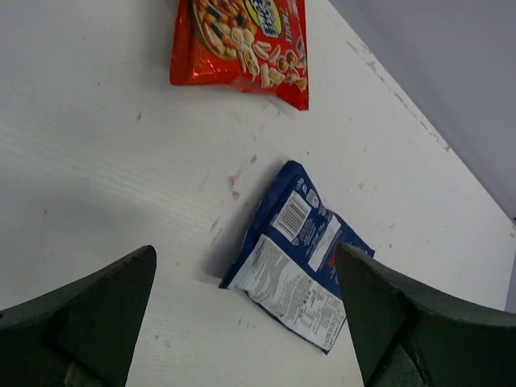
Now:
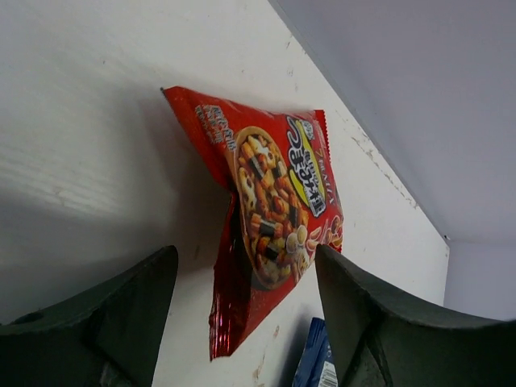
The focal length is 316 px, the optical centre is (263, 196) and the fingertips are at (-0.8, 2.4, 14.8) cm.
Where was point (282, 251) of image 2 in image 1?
[228, 36]
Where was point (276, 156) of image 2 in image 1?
out of view
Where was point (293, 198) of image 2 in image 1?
[244, 13]
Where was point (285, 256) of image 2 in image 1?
[230, 41]
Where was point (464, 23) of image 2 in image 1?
out of view
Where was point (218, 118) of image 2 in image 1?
out of view
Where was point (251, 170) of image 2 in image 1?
out of view
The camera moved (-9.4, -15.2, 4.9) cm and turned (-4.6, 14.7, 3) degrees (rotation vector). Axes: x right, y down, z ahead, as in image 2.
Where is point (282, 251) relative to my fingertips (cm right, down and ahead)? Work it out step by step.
Same point in image 1: (228, 36)
Lens distortion: small
Corrected for the turn = (228, 36) rotated by (4.6, -14.7, -3) degrees = (127, -6)
Parallax in y = -6 - 251 = -257 px
Pixels from centre = -6 - 196 = -202 px
Depth = (focal length * move down - pixels from centre * move ahead) / parallax = (316 * (-15.2) - (-202) * 4.9) / (-257) = (-4803.2 - (-989.8)) / (-257) = -3813.4 / (-257) = 14.8 cm
Right of the camera = (x - centre x) * depth / focal length = (282 - 263) * 14.8 / 316 = 0.9 cm
Down from the camera = (y - centre y) * depth / focal length = (251 - 196) * 14.8 / 316 = 2.6 cm
From the fingertips = (right, down, depth) - fingertips = (0.9, 2.6, 14.8) - (-0.8, 2.4, 14.8) = (1.7, 0.2, 0.0) cm
Between the fingers? yes
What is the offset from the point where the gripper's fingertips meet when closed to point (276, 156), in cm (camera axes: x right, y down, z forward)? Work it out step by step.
Same point in image 1: out of view, so can't triangulate
Depth by eye ~ 15.5 cm
Right of the camera = (x - centre x) * depth / focal length = (276 - 263) * 15.5 / 316 = 0.6 cm
Down from the camera = (y - centre y) * depth / focal length = (156 - 196) * 15.5 / 316 = -2.0 cm
From the fingertips = (right, down, depth) - fingertips = (0.6, -2.0, 15.5) - (-0.8, 2.4, 14.8) = (1.4, -4.4, 0.7) cm
Between the fingers? no
